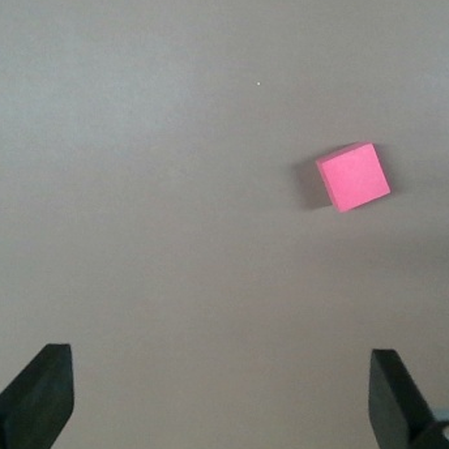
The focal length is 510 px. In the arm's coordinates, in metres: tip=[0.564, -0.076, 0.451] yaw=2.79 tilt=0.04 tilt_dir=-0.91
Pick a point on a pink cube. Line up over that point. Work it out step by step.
Pink cube: at (351, 171)
Where the gripper would land: (257, 212)
Gap right in the picture ≈ 0.106 m
Gap up in the picture ≈ 0.050 m
Picture right, in the arm's axes = (cos(yaw), sin(yaw)) = (cos(2.79), sin(2.79)) = (-0.939, 0.344)
Picture up, in the arm's axes = (-sin(yaw), cos(yaw)) = (-0.344, -0.939)
Move = gap right · picture right + gap up · picture up = 0.106 · (-0.939, 0.344) + 0.050 · (-0.344, -0.939) = (-0.117, -0.010) m
Target = tip + move = (0.564, -0.076) + (-0.117, -0.010) = (0.447, -0.086) m
Length of the move = √((-0.117)² + (-0.010)²) = 0.117 m
Already lined up (within 0.02 m)? 0.117 ≥ 0.02, so no
